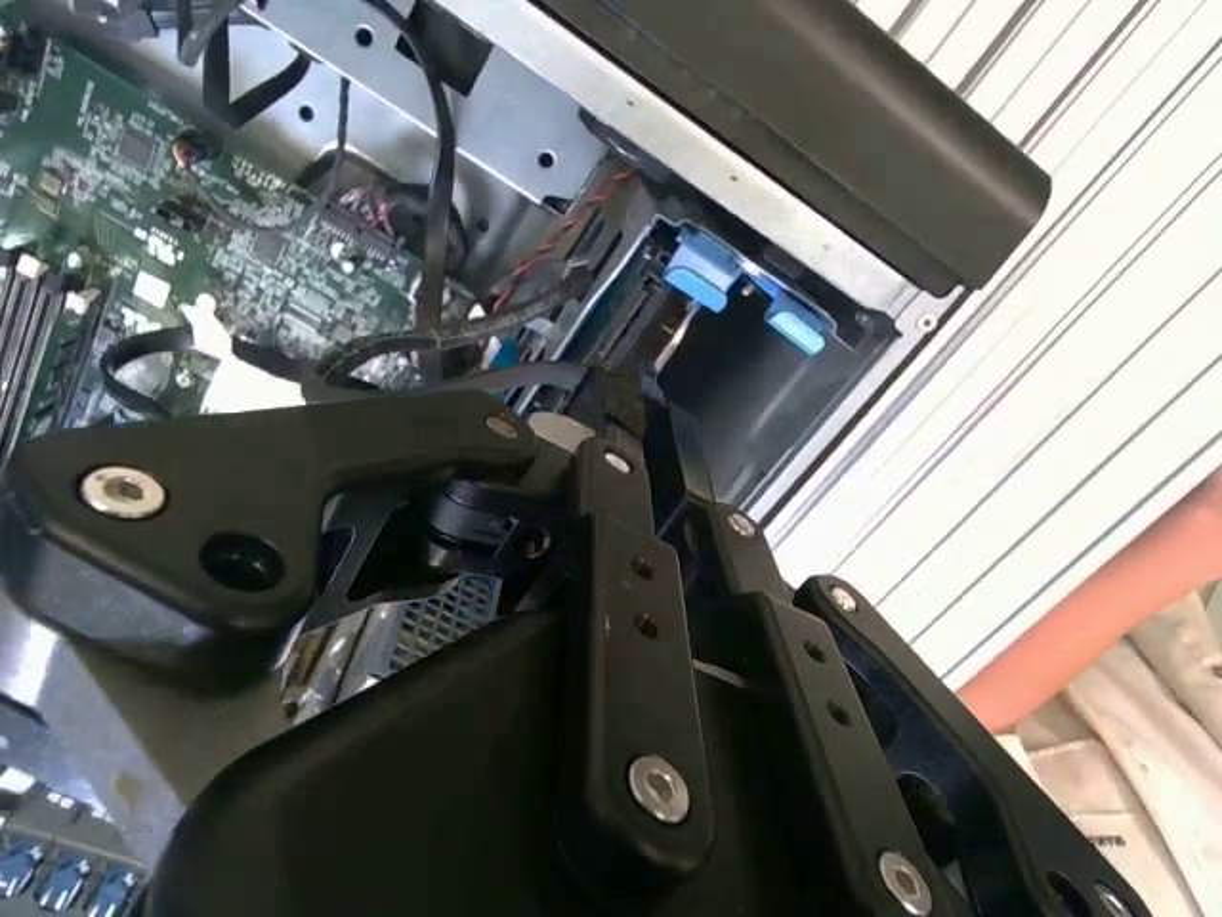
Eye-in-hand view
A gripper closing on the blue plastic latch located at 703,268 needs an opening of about 1.6 cm.
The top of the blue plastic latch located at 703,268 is 16.5 cm above the table.
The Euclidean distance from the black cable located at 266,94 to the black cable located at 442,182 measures 9.1 cm.
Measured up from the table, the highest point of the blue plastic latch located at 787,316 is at 16.0 cm.
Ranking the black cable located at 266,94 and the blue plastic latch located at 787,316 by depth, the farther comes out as the black cable.
